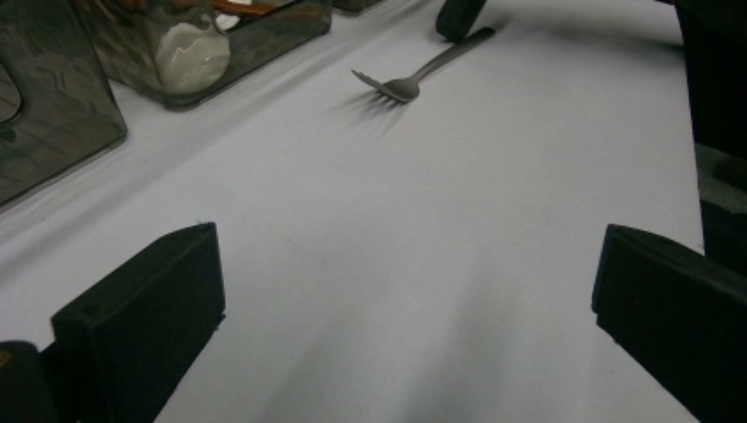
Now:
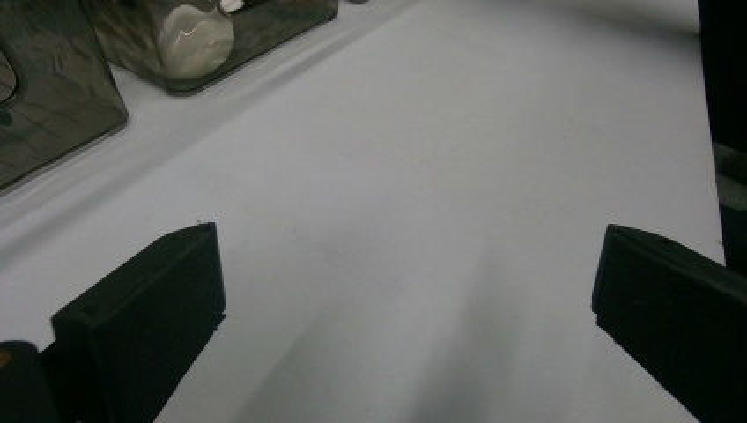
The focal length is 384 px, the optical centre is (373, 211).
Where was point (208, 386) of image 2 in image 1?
[206, 391]
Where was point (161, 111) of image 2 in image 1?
[159, 126]
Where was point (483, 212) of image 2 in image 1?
[472, 219]
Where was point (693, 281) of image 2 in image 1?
on the gripper
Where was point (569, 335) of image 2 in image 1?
[556, 337]
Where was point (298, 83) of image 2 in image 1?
[293, 96]
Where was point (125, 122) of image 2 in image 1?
[125, 137]
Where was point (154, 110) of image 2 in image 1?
[152, 124]
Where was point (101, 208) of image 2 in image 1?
[101, 221]
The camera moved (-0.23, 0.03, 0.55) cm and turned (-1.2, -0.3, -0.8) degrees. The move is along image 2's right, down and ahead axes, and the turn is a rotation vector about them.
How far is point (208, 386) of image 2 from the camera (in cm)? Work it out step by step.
Match in image 1: (206, 391)
Lens distortion: small
Without the rotation = (206, 391) rotated by (1.2, 0.3, 0.8) degrees = (208, 379)
Disparity in y = 379 − 386 = -7 px, too small to triangulate
Depth ≈ 11.1 cm
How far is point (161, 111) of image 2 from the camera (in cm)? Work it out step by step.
Match in image 1: (159, 126)
Lens distortion: small
Without the rotation = (159, 126) rotated by (1.2, 0.3, 0.8) degrees = (162, 115)
Disparity in y = 115 − 111 = 4 px, too small to triangulate
Depth ≈ 18.9 cm
